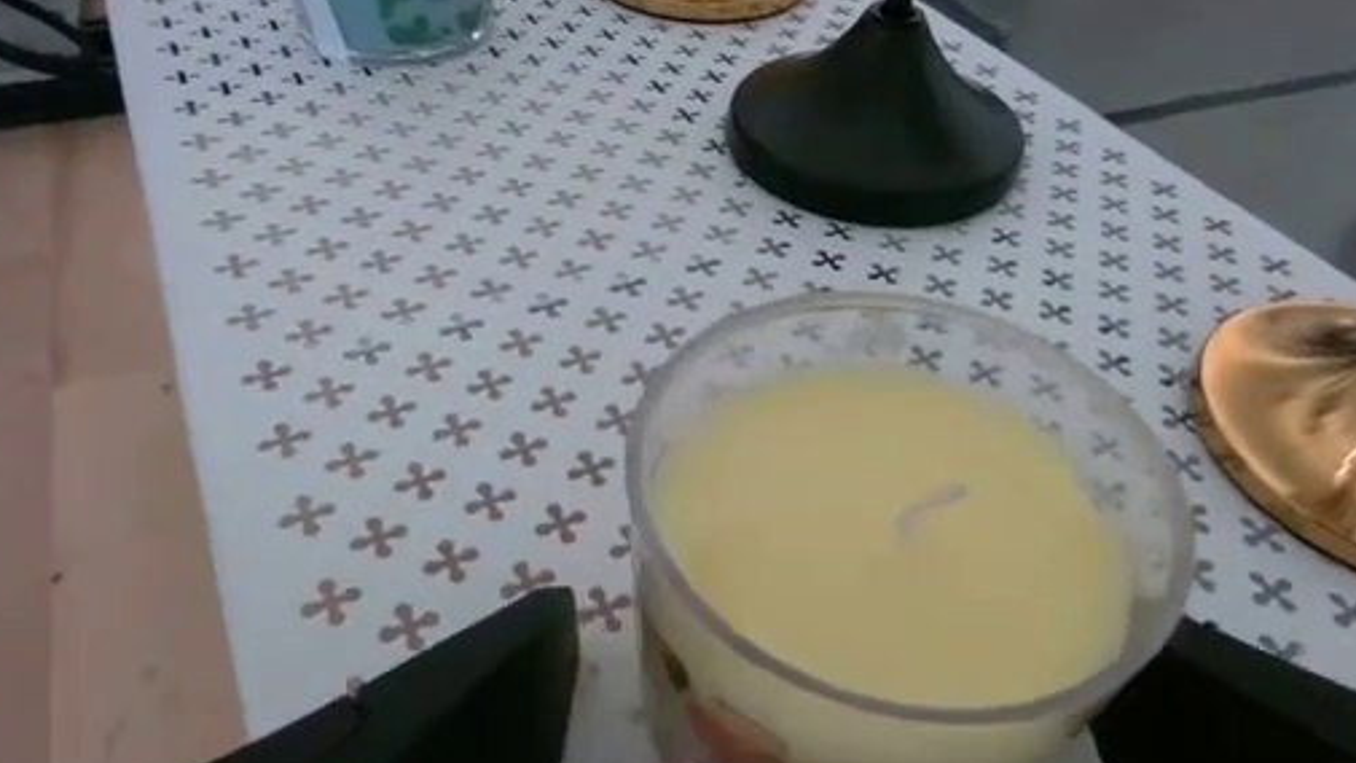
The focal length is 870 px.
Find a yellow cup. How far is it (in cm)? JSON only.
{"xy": [890, 600], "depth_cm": 7.6}
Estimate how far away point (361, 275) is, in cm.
15.8
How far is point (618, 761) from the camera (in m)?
0.102
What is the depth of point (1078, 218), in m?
0.188
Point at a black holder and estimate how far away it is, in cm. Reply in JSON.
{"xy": [876, 141], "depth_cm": 18.1}
